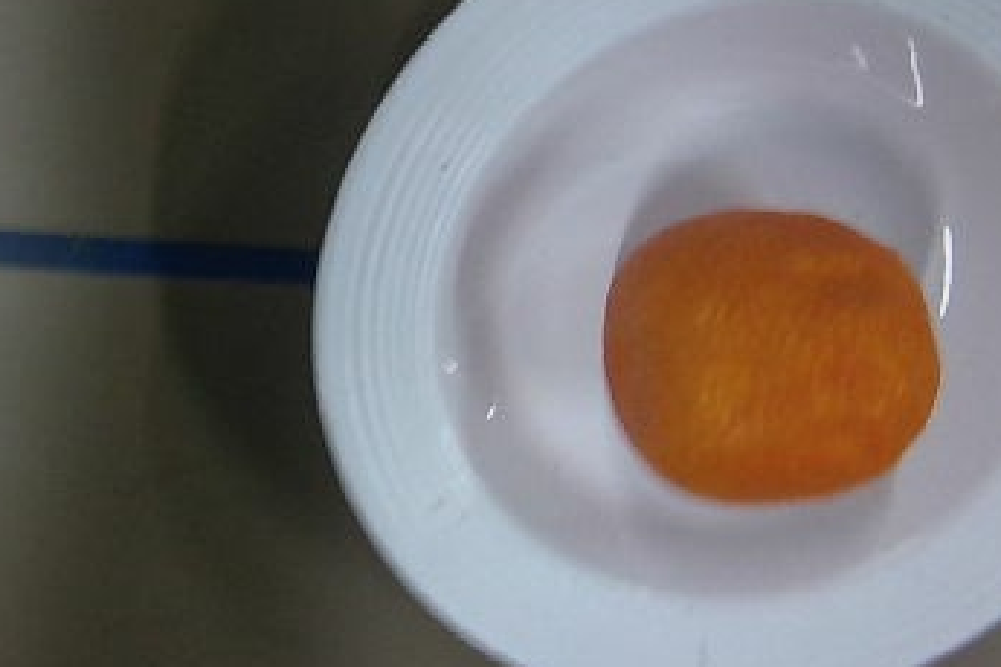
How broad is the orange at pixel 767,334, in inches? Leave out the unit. 3.0
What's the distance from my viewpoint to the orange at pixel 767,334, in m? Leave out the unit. 0.302
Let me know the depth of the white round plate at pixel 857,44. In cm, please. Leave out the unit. 32.0
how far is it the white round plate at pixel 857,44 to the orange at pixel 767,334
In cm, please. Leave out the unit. 7.6
